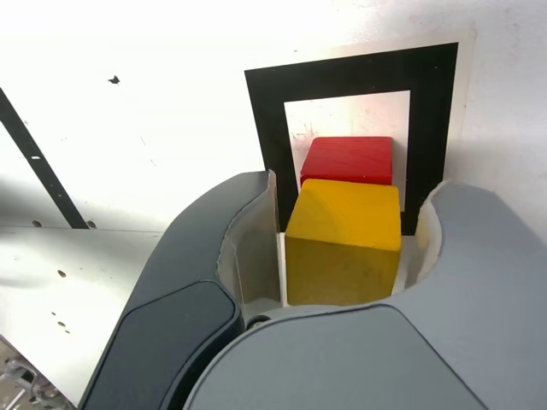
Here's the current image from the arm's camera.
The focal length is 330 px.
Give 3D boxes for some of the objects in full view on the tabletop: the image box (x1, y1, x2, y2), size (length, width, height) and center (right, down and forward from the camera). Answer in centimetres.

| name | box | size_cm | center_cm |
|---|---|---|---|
| red cube | [300, 137, 392, 185] | [3.9, 0.5, 4.0] | [3.6, -2.4, 16.0] |

